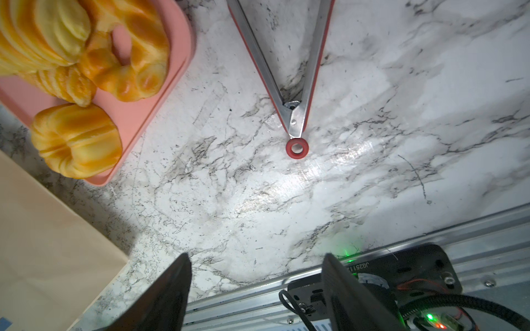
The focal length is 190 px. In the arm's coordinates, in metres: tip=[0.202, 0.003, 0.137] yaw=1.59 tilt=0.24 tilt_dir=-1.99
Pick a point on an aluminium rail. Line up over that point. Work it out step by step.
Aluminium rail: at (430, 237)
Going straight down, the gripper lands at: (279, 163)
Offset right in the image ~ 0.173 m
Offset up in the image ~ -0.071 m
Image right, in the arm's axes = (cos(yaw), sin(yaw)) = (cos(1.59), sin(1.59)) = (-0.019, 1.000)
Image up, in the arm's axes = (-sin(yaw), cos(yaw)) = (-1.000, -0.019)
Move = offset right * image right + offset up * image up = 0.173 * (-0.019, 1.000) + (-0.071) * (-1.000, -0.019) = (0.068, 0.174) m
New position = tip + move = (0.202, 0.003) + (0.068, 0.174) = (0.270, 0.177) m
Length of the move = sqrt(0.068**2 + 0.174**2) = 0.187 m
Lined up to begin with (within 0.02 m)? 0.187 >= 0.02, so no
